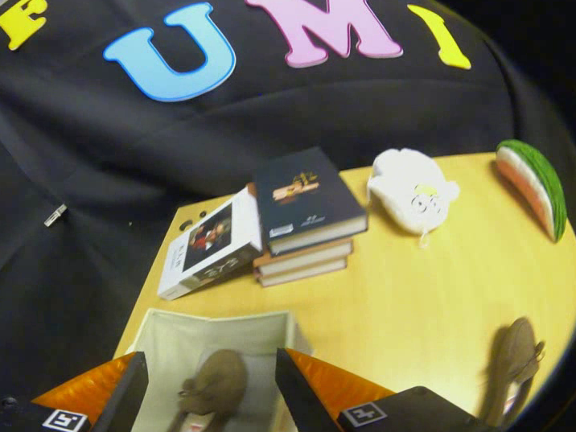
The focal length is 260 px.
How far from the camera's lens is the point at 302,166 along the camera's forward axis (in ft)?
1.839

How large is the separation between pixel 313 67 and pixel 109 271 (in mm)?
1049

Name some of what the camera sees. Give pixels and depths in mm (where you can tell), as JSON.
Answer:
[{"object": "white plush toy", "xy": [410, 189], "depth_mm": 449}, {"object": "watermelon slice", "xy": [535, 183]}, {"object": "wooden table", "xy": [414, 304], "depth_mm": 374}, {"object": "open storage box", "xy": [205, 332]}]

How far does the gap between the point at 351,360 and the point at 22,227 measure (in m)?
1.007

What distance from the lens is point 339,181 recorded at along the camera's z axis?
482 mm

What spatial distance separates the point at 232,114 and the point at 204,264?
0.468 meters

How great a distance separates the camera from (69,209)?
71.9cm

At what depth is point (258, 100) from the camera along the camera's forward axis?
636 millimetres

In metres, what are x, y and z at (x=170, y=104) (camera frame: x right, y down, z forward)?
(-0.287, -0.360, 0.611)

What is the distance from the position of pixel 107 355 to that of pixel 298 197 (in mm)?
912

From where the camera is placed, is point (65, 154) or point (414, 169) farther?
point (65, 154)

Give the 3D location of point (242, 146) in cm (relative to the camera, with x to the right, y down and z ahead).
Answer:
(-11.7, -22.9, 71.9)

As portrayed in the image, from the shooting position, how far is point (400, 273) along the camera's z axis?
0.427 meters

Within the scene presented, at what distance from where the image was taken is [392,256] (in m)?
0.462

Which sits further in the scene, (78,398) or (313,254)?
(313,254)

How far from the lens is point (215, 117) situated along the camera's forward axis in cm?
65.5

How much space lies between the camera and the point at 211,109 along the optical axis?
2.092ft

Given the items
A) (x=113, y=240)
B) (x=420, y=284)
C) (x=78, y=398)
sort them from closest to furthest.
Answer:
(x=78, y=398), (x=420, y=284), (x=113, y=240)
